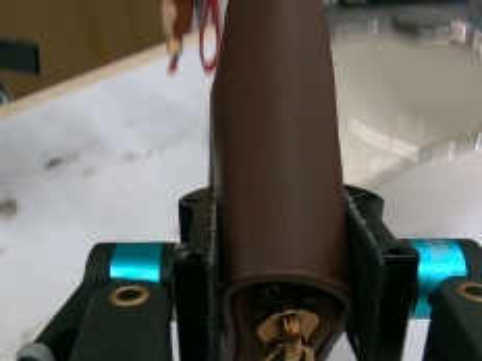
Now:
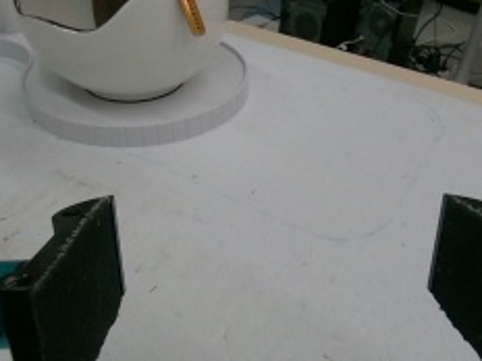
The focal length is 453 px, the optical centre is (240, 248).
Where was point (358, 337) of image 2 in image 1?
out of view
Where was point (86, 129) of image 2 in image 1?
hidden
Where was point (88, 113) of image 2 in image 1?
hidden
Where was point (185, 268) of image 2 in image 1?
out of view
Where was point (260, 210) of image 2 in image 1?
out of view
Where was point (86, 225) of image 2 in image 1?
on the gripper
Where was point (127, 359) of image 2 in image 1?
out of view
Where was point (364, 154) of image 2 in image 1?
out of view
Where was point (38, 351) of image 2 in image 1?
on the gripper
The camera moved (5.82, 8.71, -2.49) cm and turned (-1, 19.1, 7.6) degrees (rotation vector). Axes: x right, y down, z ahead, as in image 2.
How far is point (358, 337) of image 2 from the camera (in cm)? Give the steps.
Same point in image 1: out of view, so can't triangulate
Estimated depth ≈ 19.4 cm
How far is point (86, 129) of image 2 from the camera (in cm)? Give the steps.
Same point in image 1: hidden, so can't triangulate
Estimated depth ≈ 29.0 cm
